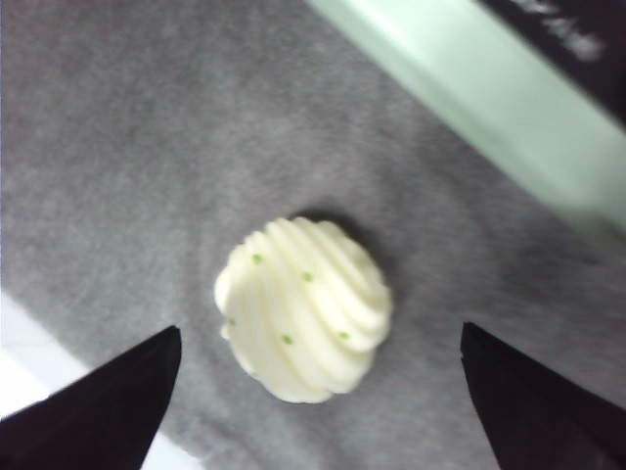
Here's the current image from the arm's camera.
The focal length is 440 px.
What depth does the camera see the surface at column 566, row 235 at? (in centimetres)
about 15 cm
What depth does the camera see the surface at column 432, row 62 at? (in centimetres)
about 10 cm
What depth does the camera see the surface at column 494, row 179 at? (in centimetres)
about 15 cm
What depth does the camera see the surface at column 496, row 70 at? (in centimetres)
about 9 cm
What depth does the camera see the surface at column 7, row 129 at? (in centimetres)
about 16 cm
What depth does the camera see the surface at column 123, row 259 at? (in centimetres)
about 16 cm
